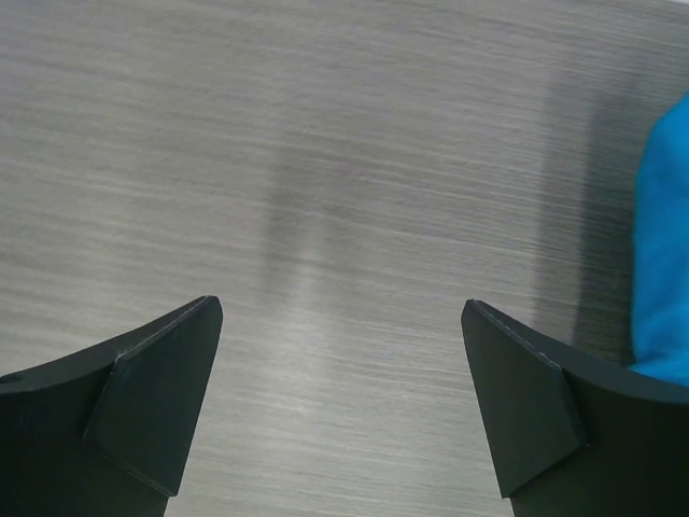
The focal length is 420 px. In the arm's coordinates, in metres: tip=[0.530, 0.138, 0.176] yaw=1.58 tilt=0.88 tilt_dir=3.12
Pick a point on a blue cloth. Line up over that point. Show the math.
Blue cloth: at (661, 220)
Spot straight below the gripper: (335, 283)
Gap right in the image ≈ 0.167 m
Gap up in the image ≈ 0.038 m
Image right, in the arm's axes = (cos(yaw), sin(yaw)) = (cos(1.58), sin(1.58)) = (-0.009, 1.000)
Image up, in the arm's axes = (-sin(yaw), cos(yaw)) = (-1.000, -0.009)
Move = gap right * image right + gap up * image up = 0.167 * (-0.009, 1.000) + 0.038 * (-1.000, -0.009) = (-0.040, 0.167) m
New position = tip + move = (0.530, 0.138) + (-0.040, 0.167) = (0.490, 0.305) m
Length of the move = sqrt((-0.040)^2 + 0.167^2) = 0.172 m
Lined up already (within 0.02 m)? 0.172 >= 0.02, so no
